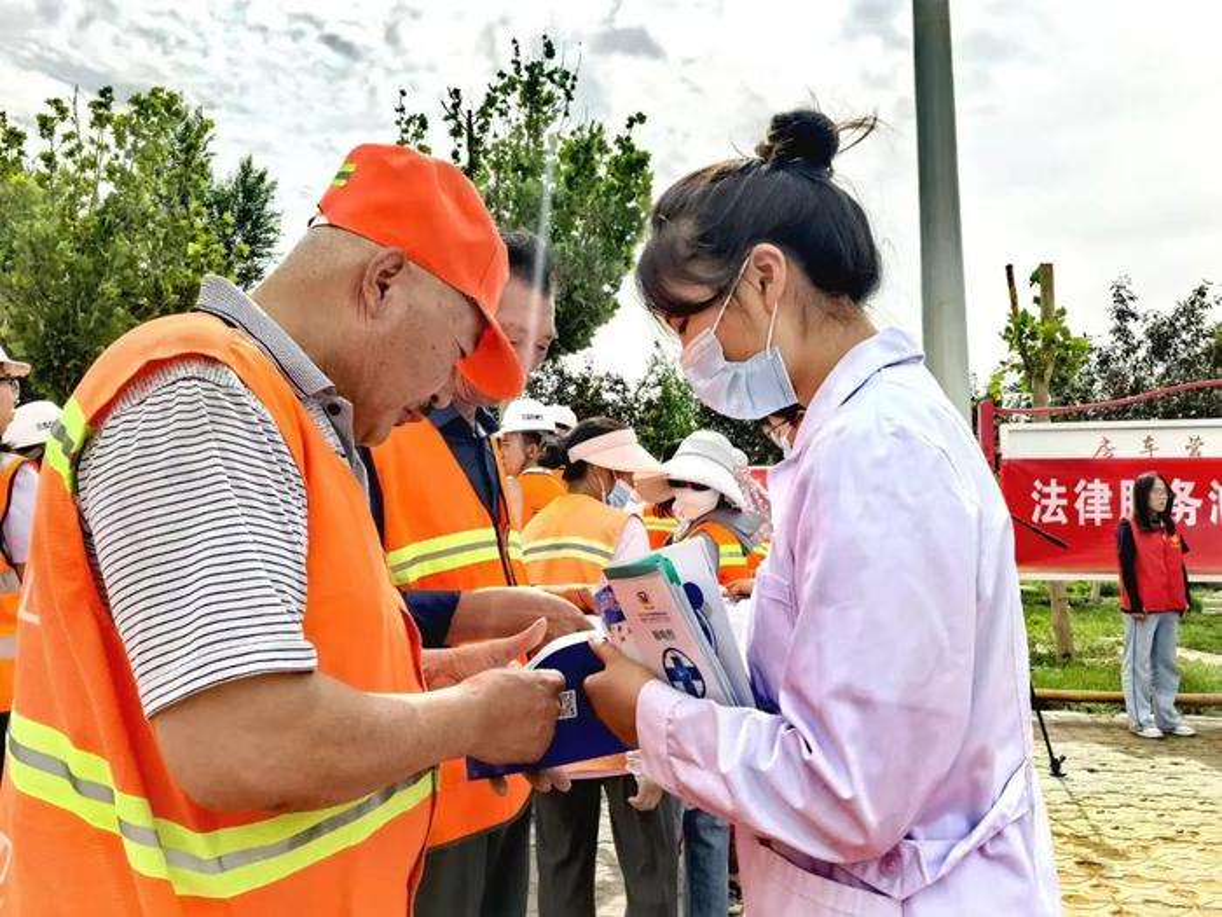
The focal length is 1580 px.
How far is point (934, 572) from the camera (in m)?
1.20
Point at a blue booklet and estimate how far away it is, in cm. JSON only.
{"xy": [573, 713], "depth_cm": 140.9}
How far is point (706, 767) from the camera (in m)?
1.27
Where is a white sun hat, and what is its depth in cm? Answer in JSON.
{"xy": [697, 468], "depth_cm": 308.2}
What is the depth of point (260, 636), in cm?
112.7
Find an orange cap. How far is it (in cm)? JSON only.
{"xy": [432, 240], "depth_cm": 134.3}
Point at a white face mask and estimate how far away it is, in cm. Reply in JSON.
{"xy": [739, 378], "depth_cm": 142.0}
